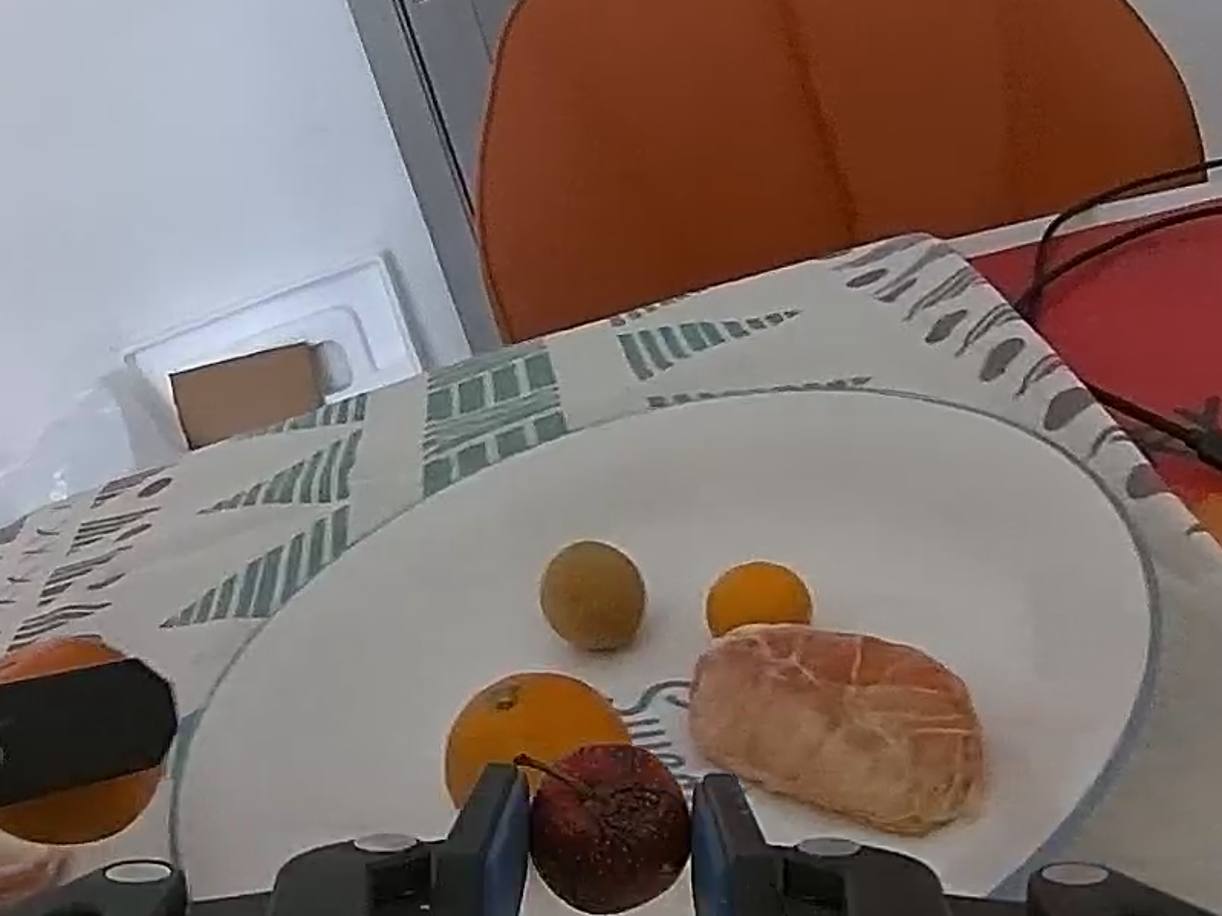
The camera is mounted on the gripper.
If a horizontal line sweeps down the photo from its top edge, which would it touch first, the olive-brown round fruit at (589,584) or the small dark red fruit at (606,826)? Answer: the olive-brown round fruit
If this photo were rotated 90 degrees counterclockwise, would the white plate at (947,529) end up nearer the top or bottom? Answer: top
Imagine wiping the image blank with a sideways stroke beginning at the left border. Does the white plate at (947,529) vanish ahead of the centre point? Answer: no
